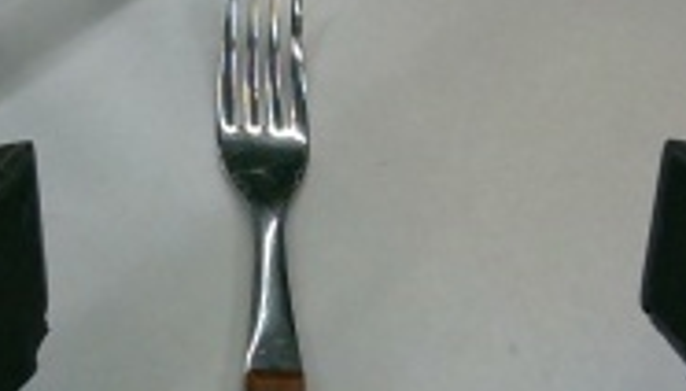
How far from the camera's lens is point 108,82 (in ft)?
0.684

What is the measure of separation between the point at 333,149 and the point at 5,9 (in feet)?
0.324

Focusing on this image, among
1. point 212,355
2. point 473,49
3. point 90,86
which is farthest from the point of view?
point 473,49

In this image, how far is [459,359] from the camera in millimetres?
197

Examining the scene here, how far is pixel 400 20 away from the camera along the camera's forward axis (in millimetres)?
237

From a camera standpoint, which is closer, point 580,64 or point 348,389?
point 348,389

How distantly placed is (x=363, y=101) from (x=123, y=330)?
0.089 meters

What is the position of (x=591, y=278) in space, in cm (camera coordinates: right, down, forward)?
(6.3, 2.1, 21.4)

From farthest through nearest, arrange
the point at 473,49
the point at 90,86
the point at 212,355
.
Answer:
the point at 473,49 → the point at 90,86 → the point at 212,355

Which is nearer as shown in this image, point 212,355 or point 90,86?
point 212,355

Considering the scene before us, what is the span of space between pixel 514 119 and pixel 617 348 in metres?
0.066

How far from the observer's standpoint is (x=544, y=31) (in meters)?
0.246

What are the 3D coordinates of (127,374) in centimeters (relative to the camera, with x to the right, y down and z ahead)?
(-4.8, 4.0, 17.9)

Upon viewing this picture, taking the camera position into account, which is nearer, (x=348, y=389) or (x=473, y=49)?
(x=348, y=389)

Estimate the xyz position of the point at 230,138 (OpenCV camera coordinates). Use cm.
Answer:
(-3.0, -1.5, 20.8)

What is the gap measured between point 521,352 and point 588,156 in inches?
2.44

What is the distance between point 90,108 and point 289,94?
5.3 centimetres

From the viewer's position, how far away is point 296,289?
0.643 ft

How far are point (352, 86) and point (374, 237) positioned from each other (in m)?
0.045

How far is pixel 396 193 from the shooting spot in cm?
21.2

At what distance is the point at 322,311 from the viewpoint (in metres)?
0.195

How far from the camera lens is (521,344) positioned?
202mm

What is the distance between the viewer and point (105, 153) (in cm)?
20.0
